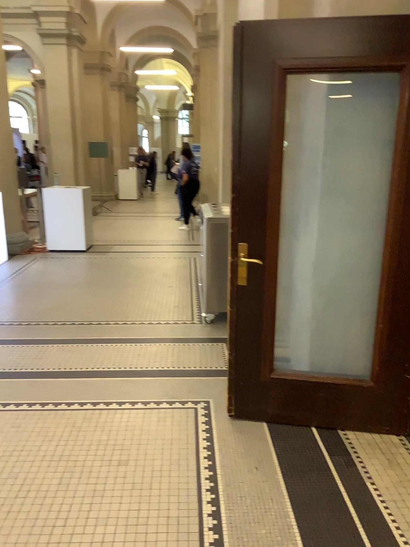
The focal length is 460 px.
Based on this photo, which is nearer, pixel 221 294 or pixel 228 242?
pixel 228 242

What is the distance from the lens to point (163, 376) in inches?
131

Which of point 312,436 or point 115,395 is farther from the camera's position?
point 115,395

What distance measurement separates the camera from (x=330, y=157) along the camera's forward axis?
2.54 metres

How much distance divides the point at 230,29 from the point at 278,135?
0.58 metres

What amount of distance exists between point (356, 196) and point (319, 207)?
0.21m

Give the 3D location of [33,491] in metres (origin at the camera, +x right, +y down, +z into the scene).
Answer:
(-0.81, 1.03, 2.19)

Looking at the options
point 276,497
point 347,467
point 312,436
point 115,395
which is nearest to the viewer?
point 276,497

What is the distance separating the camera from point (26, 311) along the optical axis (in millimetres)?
4580

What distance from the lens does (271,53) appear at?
2258 mm

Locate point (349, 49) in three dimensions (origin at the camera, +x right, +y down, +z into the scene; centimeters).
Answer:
(69, -107, 220)

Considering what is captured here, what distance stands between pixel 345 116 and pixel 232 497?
2.01 metres

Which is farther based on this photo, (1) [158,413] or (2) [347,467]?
(1) [158,413]

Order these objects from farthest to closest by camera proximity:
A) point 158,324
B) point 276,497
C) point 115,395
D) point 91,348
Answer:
point 158,324 → point 91,348 → point 115,395 → point 276,497

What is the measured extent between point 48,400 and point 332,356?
182 centimetres

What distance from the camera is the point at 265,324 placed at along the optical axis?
8.50ft

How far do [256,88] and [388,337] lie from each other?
1.48 m

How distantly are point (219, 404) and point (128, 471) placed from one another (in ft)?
2.61

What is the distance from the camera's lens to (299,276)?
2.85m

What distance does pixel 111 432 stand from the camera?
264 centimetres

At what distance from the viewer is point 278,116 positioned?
7.61 ft

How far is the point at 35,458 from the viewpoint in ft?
7.91

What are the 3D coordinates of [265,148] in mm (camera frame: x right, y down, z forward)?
(309, -641, 2376)
